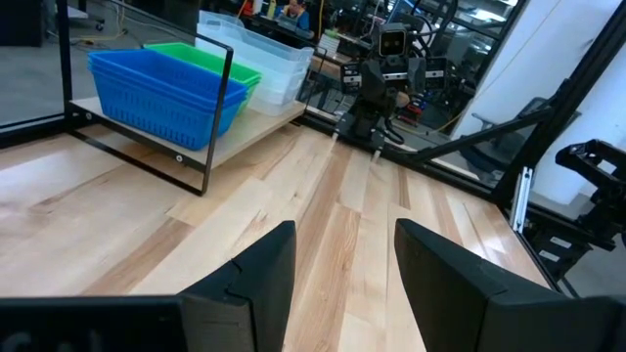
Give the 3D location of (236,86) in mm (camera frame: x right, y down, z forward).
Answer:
(-111, -129, 441)

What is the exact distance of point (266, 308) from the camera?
0.068 metres

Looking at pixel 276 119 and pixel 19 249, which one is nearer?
pixel 19 249

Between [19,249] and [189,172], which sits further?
[189,172]

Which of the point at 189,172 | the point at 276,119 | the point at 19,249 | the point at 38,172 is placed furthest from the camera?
the point at 276,119

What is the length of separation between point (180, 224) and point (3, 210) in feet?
0.478

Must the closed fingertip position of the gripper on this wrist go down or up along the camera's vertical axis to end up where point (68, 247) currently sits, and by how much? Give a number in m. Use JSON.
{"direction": "down", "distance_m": 0.039}

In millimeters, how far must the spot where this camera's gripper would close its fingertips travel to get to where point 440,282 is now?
41

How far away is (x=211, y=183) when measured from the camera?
16.72 inches

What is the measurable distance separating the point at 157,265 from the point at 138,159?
0.614 feet

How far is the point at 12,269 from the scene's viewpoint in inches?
9.28

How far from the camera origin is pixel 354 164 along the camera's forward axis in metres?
0.660

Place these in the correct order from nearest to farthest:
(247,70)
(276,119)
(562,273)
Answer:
1. (247,70)
2. (276,119)
3. (562,273)

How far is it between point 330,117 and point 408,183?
281mm

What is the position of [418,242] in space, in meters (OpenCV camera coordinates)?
(0.028, 0.017, 0.086)

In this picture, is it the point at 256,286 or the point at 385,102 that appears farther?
the point at 385,102

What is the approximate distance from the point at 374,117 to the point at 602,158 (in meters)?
0.497

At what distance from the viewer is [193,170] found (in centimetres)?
42.8

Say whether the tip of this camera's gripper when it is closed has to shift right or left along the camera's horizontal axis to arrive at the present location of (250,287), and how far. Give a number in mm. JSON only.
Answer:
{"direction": "left", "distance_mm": 23}

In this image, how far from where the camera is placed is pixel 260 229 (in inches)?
14.87

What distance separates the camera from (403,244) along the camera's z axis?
97 mm

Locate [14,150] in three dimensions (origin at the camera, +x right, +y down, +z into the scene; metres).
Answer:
(-0.333, -0.032, 0.345)

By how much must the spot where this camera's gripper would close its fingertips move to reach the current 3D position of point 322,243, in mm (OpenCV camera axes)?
(-2, 61, 285)

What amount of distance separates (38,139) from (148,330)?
0.468 m

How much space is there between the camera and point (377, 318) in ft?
1.047

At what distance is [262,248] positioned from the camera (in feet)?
0.266

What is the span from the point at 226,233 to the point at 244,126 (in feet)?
0.723
